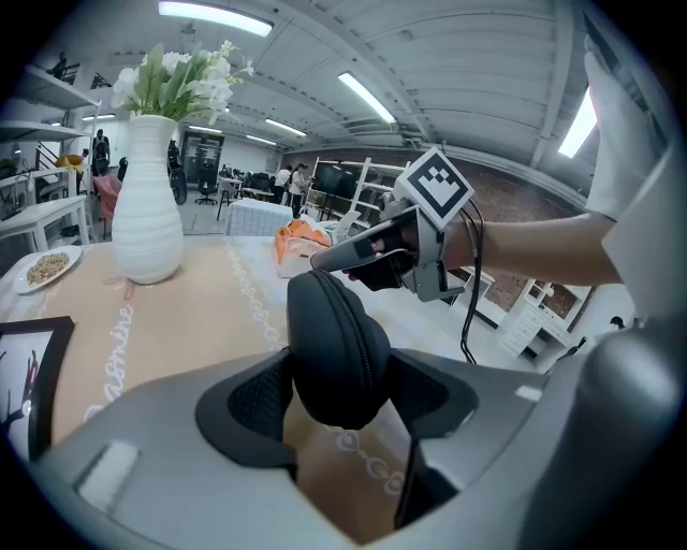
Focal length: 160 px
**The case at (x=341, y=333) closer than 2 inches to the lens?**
No.

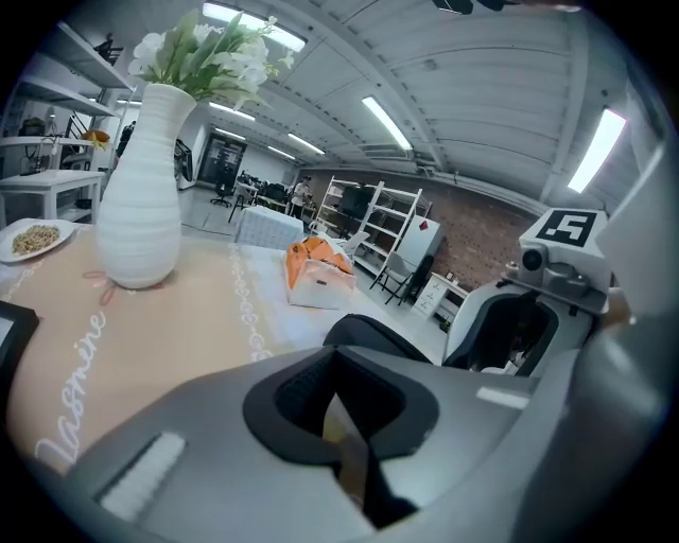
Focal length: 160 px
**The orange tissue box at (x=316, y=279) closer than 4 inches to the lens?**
No.

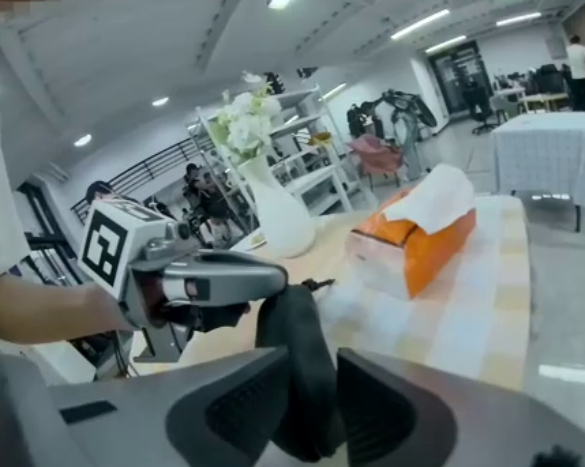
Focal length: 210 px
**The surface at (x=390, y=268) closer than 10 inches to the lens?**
Yes.

